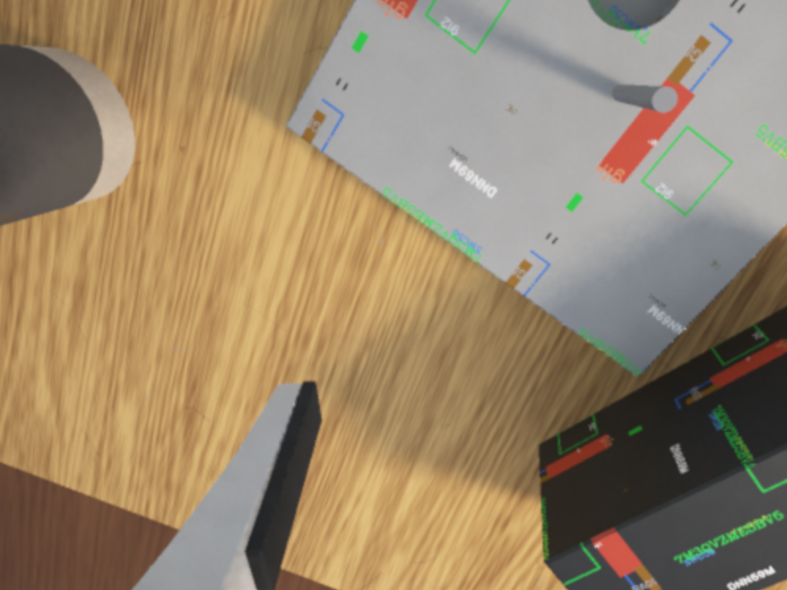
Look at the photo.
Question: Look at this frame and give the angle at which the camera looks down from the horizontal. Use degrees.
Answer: 67°.

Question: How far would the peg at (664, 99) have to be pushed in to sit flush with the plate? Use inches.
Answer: 2.0 inches.

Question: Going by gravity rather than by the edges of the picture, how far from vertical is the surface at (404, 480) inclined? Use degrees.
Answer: 90°.

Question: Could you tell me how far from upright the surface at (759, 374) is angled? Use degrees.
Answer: 0°.

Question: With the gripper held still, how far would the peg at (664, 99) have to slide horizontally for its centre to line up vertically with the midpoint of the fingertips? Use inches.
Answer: 1.9 inches.

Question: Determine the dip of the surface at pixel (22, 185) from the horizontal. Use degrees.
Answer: 90°.

